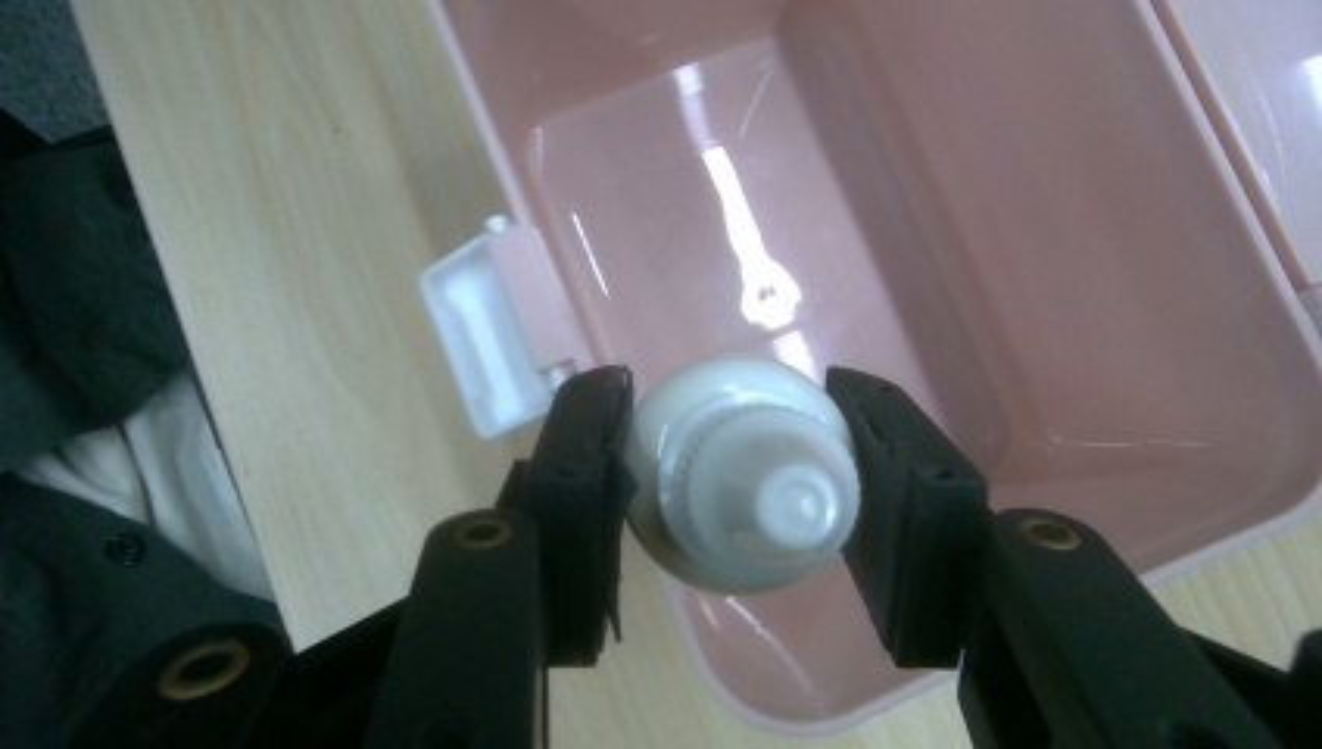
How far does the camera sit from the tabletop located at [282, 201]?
Maybe 27.3cm.

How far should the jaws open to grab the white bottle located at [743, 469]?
2.7cm, roughly.

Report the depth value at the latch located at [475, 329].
That's 16.7cm.

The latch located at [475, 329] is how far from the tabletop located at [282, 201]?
The distance is about 16.2cm.

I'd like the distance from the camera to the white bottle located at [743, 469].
Roughly 7.5cm.

